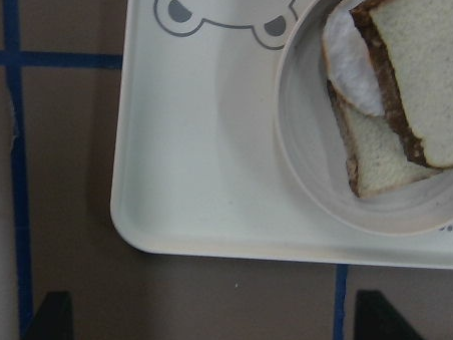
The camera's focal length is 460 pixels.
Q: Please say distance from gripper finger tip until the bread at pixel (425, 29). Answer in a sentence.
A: The distance from the fingertips to the bread at pixel (425, 29) is 228 mm.
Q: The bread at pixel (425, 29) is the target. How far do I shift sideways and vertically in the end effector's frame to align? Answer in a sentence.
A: Move the gripper 144 mm to the right and 110 mm up.
